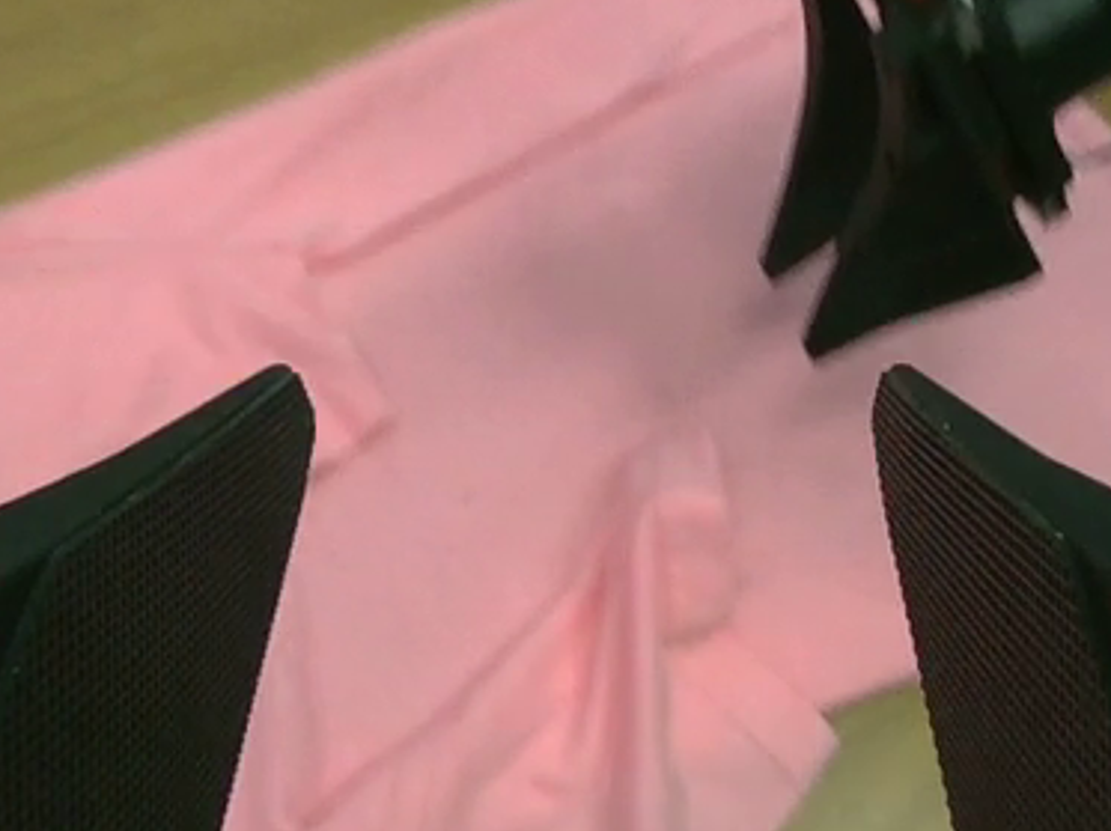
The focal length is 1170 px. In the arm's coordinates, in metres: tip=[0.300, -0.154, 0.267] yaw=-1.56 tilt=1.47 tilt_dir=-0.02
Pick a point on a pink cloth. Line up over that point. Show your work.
Pink cloth: pixel (597, 585)
Spot straight below the gripper: (398, 737)
Error right in the picture ≈ 0.063 m
Error up in the picture ≈ 0.051 m
Picture right, in the arm's axes = (cos(yaw), sin(yaw)) = (cos(-1.56), sin(-1.56)) = (0.011, -1.000)
Picture up, in the arm's axes = (-sin(yaw), cos(yaw)) = (1.000, 0.011)
Move = error right × picture right + error up × picture up = 0.063 × (0.011, -1.000) + 0.051 × (1.000, 0.011) = (0.052, -0.062) m
New position = tip + move = (0.300, -0.154) + (0.052, -0.062) = (0.352, -0.216) m
Distance to move = √(0.052² + (-0.062)²) = 0.081 m
Lined up before the move (within 0.02 m)? 0.081 ≥ 0.02, so no
